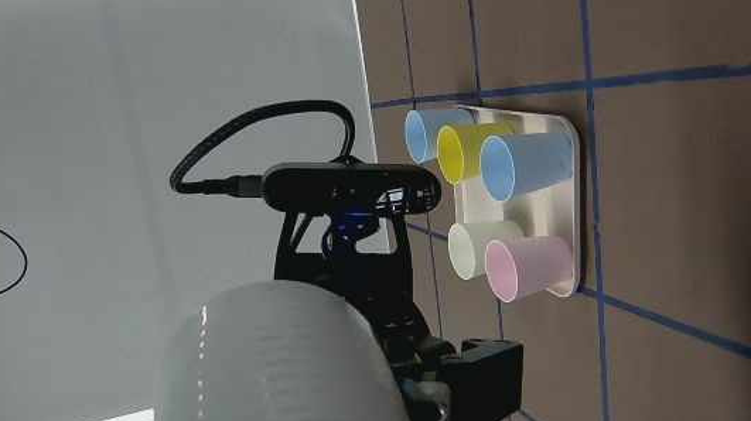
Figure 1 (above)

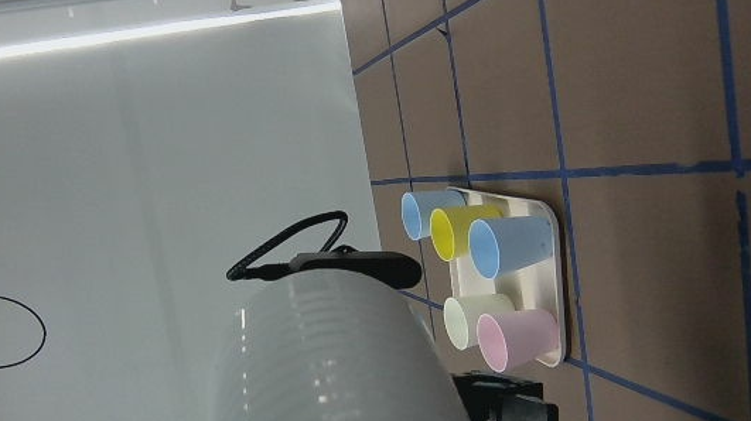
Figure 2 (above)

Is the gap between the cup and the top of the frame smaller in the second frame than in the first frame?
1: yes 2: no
2
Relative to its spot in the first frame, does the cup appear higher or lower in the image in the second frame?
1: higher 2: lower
2
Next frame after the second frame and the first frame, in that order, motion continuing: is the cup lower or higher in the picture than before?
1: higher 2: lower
1
